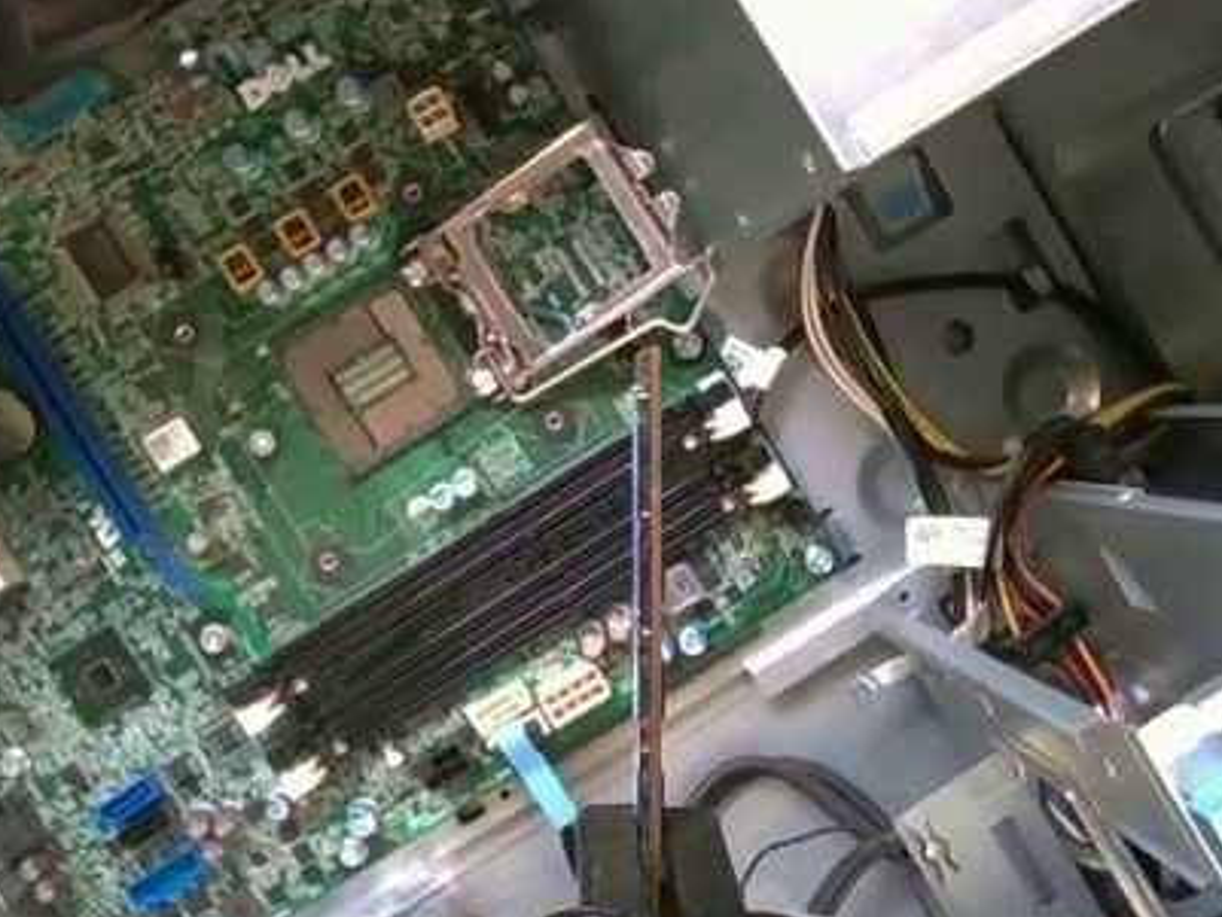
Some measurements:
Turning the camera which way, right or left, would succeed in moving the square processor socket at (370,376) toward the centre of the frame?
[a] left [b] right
a
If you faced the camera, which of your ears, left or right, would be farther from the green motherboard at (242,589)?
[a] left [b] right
a
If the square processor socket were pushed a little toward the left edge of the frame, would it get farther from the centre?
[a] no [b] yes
b
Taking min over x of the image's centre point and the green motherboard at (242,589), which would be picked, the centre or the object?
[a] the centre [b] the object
b
